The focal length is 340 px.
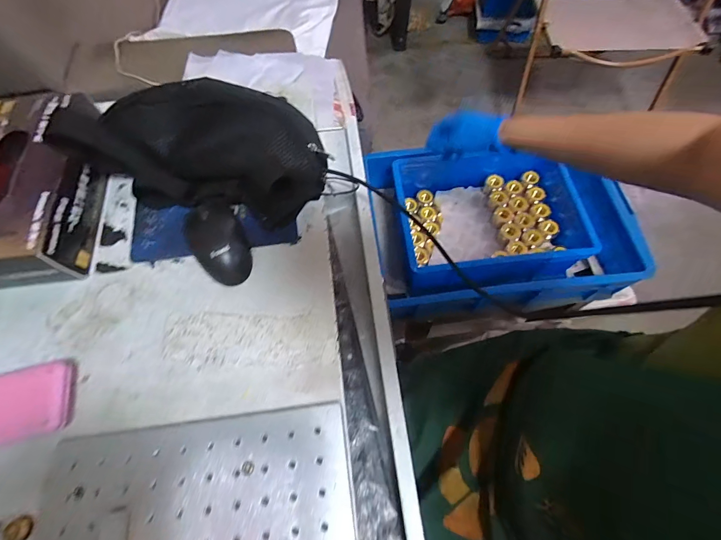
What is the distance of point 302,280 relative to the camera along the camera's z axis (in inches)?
15.36

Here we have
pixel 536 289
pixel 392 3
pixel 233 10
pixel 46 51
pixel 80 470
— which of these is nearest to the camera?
pixel 80 470

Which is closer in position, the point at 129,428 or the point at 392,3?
the point at 129,428

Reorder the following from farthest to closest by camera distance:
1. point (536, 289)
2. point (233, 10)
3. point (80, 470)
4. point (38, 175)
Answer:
point (233, 10) → point (536, 289) → point (38, 175) → point (80, 470)

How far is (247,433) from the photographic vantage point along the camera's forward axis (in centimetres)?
32.4

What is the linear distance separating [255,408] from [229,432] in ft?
0.101

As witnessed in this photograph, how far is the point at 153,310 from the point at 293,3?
43.79 inches

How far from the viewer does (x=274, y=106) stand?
0.440m

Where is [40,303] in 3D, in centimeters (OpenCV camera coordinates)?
(-35.6, 3.7, 38.3)

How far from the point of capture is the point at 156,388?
34.4 centimetres

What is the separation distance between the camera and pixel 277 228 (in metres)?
0.413

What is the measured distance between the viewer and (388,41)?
155.2 centimetres

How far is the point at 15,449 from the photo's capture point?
1.042ft

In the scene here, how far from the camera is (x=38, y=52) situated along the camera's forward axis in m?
0.675

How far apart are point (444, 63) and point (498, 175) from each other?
1068mm

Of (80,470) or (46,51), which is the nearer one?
(80,470)

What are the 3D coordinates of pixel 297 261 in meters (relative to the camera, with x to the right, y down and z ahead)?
(-0.073, -0.009, 0.398)

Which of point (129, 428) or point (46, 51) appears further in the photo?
point (46, 51)

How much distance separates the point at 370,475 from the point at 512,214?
0.568 metres

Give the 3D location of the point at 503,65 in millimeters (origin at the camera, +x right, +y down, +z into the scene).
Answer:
(666, -954, 1602)

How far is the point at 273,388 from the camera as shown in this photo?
34.3 cm

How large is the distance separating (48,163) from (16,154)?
0.037 metres

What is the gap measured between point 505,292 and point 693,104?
1.826 metres
